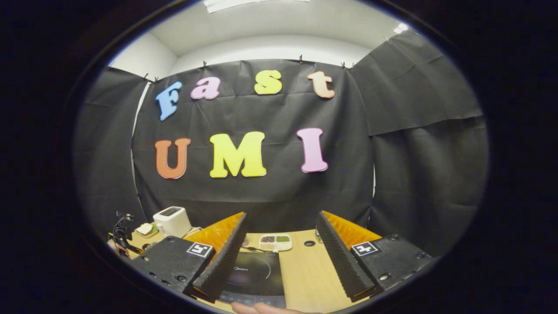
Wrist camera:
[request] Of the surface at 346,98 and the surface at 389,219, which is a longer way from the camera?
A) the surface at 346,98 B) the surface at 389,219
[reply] A)
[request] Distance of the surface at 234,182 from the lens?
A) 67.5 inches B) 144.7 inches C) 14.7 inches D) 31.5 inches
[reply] D)
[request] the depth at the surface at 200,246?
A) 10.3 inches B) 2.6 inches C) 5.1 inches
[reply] B)
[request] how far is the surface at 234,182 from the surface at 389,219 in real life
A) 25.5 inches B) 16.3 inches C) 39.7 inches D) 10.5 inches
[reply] C)
